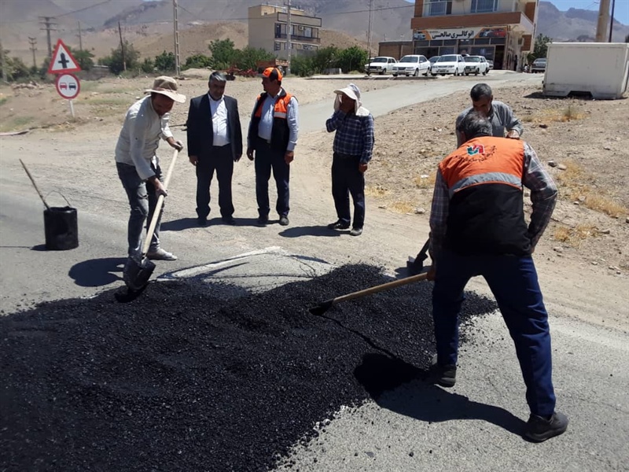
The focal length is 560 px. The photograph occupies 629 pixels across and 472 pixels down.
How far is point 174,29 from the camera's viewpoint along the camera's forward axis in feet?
134

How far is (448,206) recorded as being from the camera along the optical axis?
3420mm

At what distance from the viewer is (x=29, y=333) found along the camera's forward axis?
405 centimetres

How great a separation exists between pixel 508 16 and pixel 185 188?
52.3 meters

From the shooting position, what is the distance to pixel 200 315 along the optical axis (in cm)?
441

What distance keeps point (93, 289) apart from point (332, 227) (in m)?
3.28

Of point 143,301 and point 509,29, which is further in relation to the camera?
point 509,29

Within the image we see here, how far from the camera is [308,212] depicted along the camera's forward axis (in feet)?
28.0

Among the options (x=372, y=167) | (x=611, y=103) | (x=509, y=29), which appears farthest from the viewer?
(x=509, y=29)

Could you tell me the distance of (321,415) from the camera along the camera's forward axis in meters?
3.37

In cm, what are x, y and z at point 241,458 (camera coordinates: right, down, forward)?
(-38, 116, 295)

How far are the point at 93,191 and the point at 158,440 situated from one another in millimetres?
7217

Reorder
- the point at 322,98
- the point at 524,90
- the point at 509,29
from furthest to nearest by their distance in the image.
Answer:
the point at 509,29 → the point at 322,98 → the point at 524,90

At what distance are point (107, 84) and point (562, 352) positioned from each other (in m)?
27.5

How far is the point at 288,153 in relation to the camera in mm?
7238

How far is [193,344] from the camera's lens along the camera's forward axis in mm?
3963

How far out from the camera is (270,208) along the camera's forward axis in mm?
8602

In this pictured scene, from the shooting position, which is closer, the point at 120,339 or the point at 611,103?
the point at 120,339

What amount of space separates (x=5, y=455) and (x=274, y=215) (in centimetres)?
563

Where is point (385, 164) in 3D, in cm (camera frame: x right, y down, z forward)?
(143, -143, 1136)

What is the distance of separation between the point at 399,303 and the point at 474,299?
2.64 feet

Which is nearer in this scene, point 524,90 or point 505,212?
point 505,212

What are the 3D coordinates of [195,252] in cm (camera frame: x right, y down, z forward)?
(-137, 18, 646)
